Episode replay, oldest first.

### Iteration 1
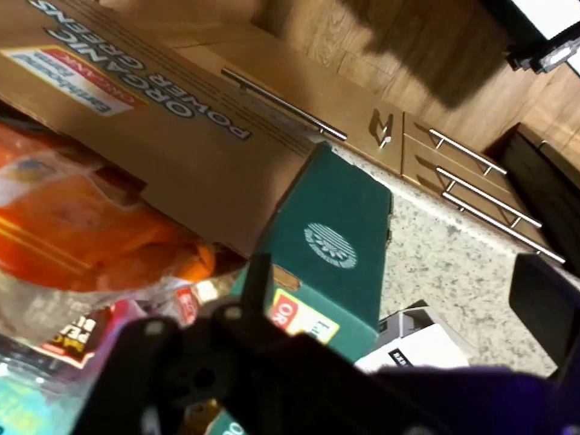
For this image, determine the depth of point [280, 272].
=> Point [280, 272] is at a depth of 0.32 metres.
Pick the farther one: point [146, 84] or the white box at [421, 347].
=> Of point [146, 84] and the white box at [421, 347], the one farther from the camera is the white box at [421, 347].

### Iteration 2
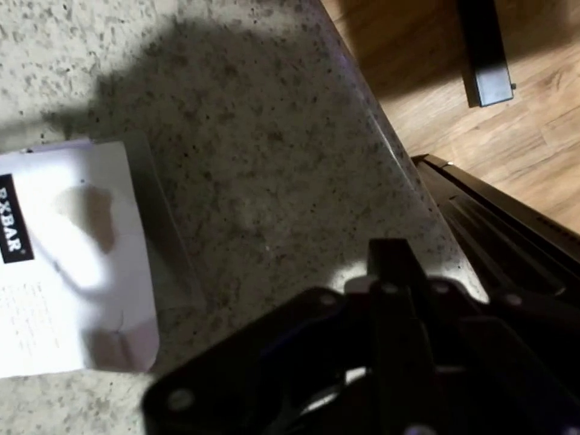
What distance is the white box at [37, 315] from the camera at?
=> The camera depth at the white box at [37, 315] is 0.25 metres.
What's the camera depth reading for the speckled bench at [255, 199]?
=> From the lens, the speckled bench at [255, 199] is about 0.28 metres away.
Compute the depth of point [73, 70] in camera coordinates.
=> Point [73, 70] is at a depth of 0.28 metres.

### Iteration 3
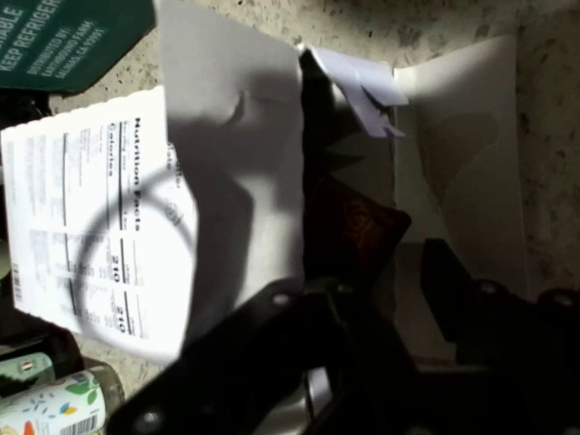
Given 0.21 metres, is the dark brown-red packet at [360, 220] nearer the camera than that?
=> Yes
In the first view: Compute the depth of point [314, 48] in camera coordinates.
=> The z-distance from the camera to point [314, 48] is 1.36 metres.

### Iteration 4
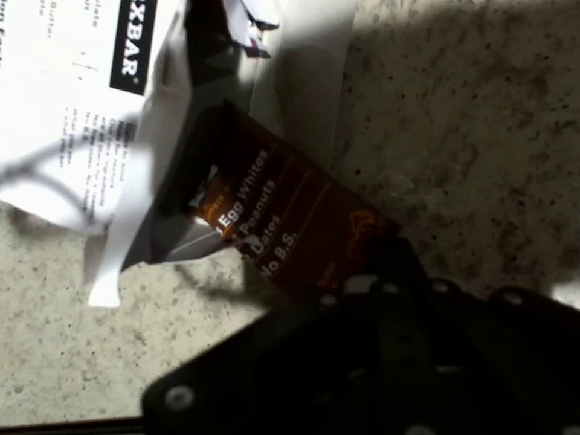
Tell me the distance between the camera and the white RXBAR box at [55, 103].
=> Judging by eye, the white RXBAR box at [55, 103] is 0.19 metres from the camera.
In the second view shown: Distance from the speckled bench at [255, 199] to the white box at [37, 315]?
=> Measured in 3D, the distance from the white box at [37, 315] to the speckled bench at [255, 199] is 0.14 metres.
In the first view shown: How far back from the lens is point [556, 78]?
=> Point [556, 78] sits 1.23 metres from the camera.
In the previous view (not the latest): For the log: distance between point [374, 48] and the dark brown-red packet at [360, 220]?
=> A straight line from point [374, 48] to the dark brown-red packet at [360, 220] would be 0.08 metres long.
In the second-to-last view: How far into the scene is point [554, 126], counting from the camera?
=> The image puts point [554, 126] at a depth of 0.15 metres.
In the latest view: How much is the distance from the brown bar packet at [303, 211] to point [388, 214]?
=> The estimated distance from point [388, 214] to the brown bar packet at [303, 211] is 0.05 metres.
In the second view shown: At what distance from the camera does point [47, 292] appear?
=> Point [47, 292] lies at roughly 0.25 metres from the camera.
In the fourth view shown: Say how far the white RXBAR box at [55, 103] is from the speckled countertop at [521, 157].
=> The white RXBAR box at [55, 103] and the speckled countertop at [521, 157] are 0.19 metres apart.
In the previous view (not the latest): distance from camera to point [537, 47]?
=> The depth of point [537, 47] is 0.15 metres.
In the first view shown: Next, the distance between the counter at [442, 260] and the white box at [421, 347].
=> The distance separating the counter at [442, 260] and the white box at [421, 347] is roughly 0.12 metres.
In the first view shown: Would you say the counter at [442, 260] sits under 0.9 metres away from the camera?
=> Yes
